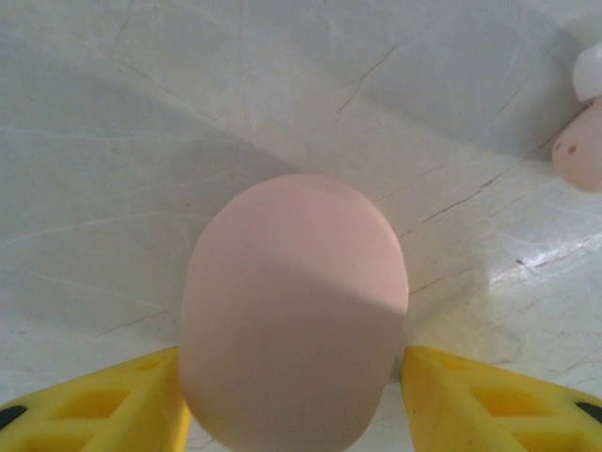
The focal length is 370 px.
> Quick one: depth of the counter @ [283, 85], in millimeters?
Roughly 79 mm.
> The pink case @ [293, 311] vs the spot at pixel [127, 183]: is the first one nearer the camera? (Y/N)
Y.
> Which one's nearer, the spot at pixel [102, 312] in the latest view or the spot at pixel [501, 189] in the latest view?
The spot at pixel [501, 189] in the latest view.
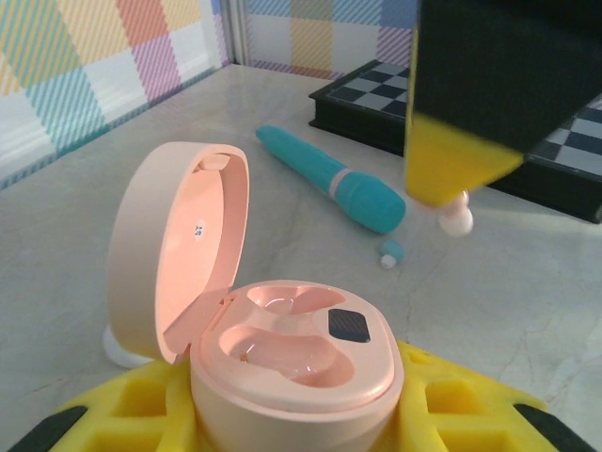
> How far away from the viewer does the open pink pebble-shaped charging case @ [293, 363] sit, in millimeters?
Roughly 69 mm.
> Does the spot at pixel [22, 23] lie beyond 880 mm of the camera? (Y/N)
N.
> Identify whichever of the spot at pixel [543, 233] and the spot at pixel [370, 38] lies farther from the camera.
The spot at pixel [370, 38].
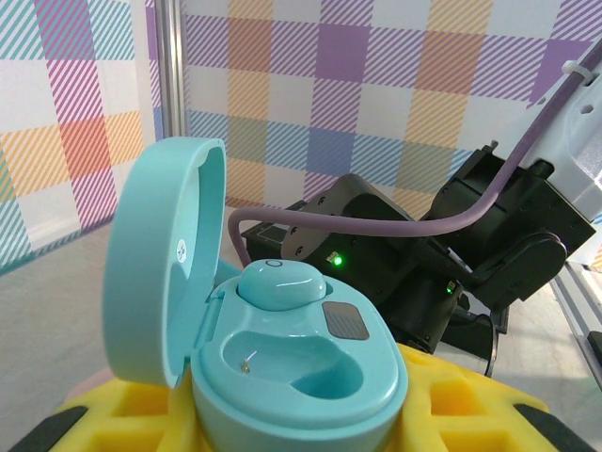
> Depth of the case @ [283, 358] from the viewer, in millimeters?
Roughly 67 mm.
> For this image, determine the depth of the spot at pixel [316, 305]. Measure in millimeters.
Roughly 82 mm.
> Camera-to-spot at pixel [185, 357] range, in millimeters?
Roughly 66 mm.
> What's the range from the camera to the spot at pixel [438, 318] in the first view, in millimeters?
Roughly 90 mm.
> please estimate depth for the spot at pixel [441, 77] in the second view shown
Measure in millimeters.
Roughly 104 mm.
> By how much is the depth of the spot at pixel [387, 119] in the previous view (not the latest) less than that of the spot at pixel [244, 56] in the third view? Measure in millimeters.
250 mm.
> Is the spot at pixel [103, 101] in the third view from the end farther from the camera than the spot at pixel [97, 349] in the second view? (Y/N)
N.
